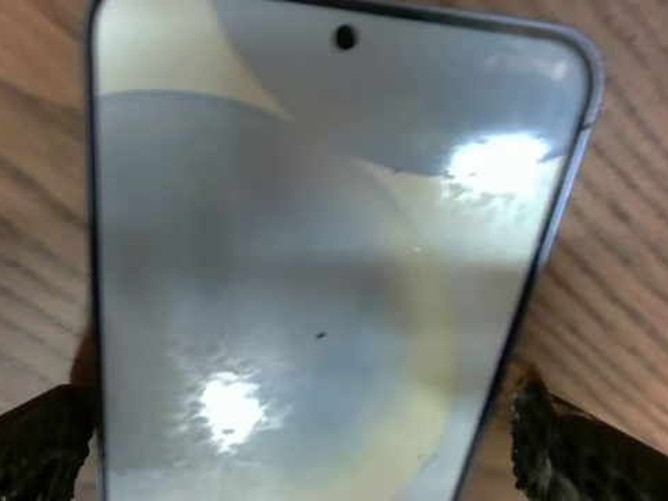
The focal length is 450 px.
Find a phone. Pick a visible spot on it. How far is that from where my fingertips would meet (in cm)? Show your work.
Where the fingertips would meet: pixel (303, 411), depth ≈ 9.5 cm
Phone: pixel (338, 141), depth ≈ 7.6 cm
Forward = object depth − fingertip depth = 7.6 − 9.5 = -1.9 cm
Right of the fingertips ≈ 0.6 cm
Down from the fingertips ≈ -5.2 cm
Total distance = √(forward² + right² + down²) = √((-1.9)² + 0.6² + (-5.2)²) = 5.6 cm
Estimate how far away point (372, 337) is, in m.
0.09
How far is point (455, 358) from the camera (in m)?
0.09
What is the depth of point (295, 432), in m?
0.10
